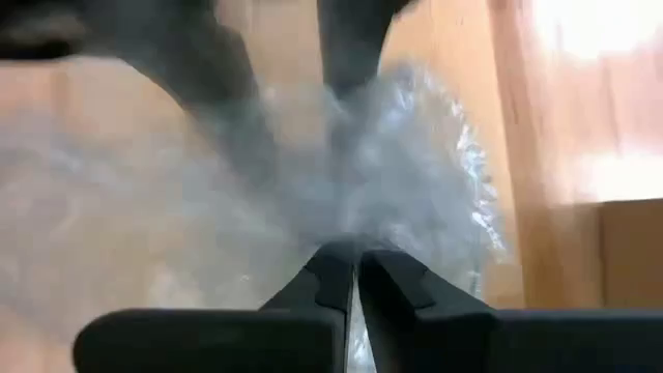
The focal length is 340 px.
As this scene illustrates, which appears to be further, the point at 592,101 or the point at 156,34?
the point at 592,101

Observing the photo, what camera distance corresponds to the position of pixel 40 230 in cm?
20.4

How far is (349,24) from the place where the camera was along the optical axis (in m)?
0.081

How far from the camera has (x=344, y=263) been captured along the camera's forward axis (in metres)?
0.077

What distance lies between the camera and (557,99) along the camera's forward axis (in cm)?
23.5

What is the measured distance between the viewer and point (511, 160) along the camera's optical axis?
0.229 metres

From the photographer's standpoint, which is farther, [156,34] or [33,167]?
[33,167]

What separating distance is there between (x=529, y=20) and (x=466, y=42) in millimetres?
52

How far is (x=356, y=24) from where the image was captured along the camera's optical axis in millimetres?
81

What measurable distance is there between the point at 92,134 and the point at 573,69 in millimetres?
330

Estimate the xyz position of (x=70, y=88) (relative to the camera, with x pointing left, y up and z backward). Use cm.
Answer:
(16.8, 6.4, -21.4)

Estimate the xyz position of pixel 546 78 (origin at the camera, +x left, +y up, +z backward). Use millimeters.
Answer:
(-152, 78, -235)

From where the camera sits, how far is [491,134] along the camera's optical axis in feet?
0.751

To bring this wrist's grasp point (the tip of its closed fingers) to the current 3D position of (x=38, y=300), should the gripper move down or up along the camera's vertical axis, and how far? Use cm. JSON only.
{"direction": "down", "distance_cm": 5.0}

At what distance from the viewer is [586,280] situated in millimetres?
226

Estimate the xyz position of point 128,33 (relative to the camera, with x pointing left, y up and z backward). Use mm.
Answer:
(47, 35, -76)

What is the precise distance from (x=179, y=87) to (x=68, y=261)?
0.589 ft

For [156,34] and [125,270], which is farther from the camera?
[125,270]

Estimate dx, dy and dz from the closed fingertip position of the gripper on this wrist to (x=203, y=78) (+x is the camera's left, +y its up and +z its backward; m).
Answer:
(0.045, 0.048, 0.019)

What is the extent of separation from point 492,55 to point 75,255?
303 mm

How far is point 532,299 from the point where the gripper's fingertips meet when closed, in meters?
0.178

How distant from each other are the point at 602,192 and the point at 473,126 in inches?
4.07

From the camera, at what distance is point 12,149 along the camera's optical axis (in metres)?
0.206

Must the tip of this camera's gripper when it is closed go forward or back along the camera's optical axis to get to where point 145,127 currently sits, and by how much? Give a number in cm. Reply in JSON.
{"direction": "forward", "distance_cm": 10.5}

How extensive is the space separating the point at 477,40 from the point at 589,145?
0.357 feet
